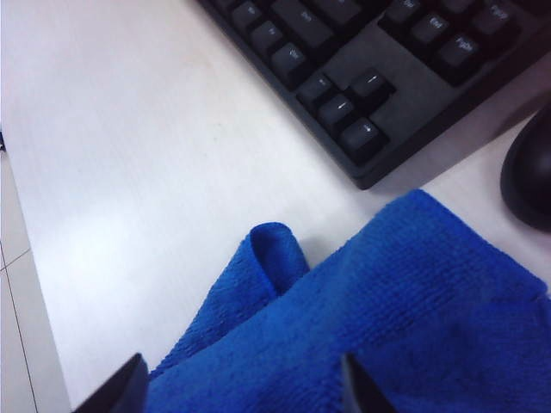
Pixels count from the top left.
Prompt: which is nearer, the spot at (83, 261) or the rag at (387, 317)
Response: the rag at (387, 317)

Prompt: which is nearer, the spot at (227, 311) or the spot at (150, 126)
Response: the spot at (227, 311)

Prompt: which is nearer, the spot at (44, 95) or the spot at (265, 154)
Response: the spot at (265, 154)

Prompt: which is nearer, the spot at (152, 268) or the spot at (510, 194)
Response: the spot at (510, 194)

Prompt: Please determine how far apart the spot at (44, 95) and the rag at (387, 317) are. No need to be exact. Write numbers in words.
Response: thirty-three centimetres

